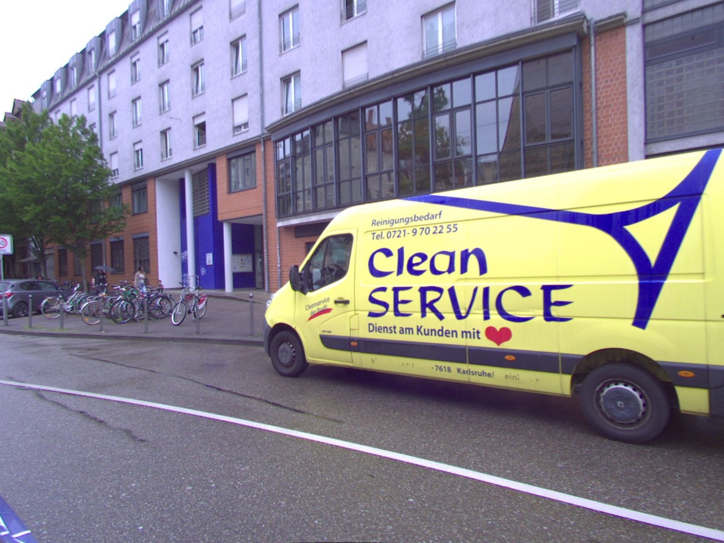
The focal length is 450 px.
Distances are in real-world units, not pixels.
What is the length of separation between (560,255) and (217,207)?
21.5 meters

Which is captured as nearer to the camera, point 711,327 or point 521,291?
point 711,327

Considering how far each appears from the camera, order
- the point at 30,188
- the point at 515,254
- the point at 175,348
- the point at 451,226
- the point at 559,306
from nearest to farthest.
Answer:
1. the point at 559,306
2. the point at 515,254
3. the point at 451,226
4. the point at 175,348
5. the point at 30,188

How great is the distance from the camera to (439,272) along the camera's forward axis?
5062 millimetres

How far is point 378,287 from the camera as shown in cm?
557

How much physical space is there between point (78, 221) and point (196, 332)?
19.0 m

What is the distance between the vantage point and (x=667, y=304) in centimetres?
377

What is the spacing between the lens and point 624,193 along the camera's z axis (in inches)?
160

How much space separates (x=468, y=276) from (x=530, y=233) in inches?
29.6

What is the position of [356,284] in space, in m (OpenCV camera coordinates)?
(-0.07, 0.17, 5.75)

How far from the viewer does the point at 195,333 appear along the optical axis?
1135cm

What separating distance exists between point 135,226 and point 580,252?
1177 inches

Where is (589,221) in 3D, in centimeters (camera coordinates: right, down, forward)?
(208, -45, 423)

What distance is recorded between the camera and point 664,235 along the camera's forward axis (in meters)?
3.85

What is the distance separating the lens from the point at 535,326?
4409 mm

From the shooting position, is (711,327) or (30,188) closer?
(711,327)

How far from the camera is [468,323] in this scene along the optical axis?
4.83 metres

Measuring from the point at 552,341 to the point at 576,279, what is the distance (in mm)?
602

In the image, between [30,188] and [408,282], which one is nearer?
[408,282]

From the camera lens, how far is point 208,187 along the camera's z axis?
1136 inches

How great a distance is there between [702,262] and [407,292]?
2713mm

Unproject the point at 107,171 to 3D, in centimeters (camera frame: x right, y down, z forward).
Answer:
(-1557, -595, 2698)

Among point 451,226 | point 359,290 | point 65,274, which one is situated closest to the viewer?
point 451,226
